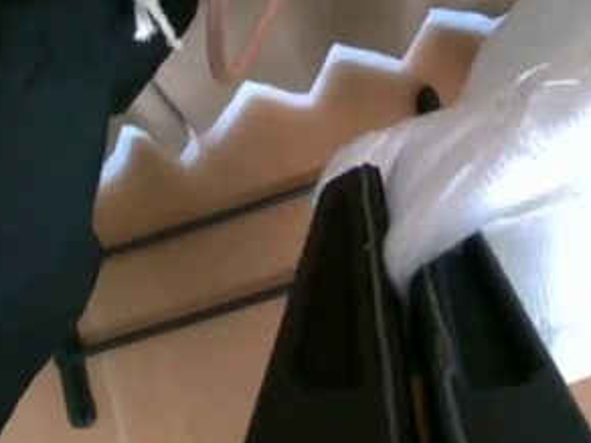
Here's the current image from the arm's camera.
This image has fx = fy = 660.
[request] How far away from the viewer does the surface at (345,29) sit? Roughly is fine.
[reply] approx. 4 ft
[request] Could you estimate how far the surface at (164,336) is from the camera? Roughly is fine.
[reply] approx. 4 ft
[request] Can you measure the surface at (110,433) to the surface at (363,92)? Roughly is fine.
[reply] approx. 3 ft
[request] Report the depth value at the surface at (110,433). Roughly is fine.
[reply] approx. 4 ft
